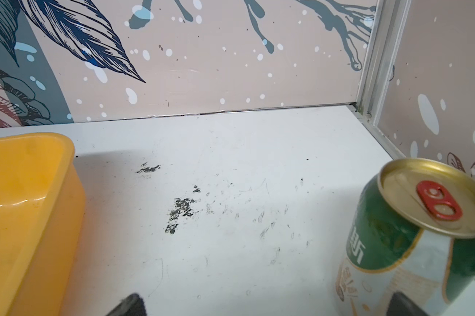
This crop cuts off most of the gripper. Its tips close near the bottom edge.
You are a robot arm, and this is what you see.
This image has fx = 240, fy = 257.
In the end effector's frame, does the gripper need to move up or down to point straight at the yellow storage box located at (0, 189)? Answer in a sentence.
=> It's down in the gripper's frame.
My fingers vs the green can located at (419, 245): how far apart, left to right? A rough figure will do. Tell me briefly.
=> Close to 7 centimetres to the right.
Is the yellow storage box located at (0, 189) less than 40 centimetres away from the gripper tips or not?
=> Yes.
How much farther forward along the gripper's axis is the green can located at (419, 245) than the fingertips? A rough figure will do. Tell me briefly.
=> About 2 centimetres.
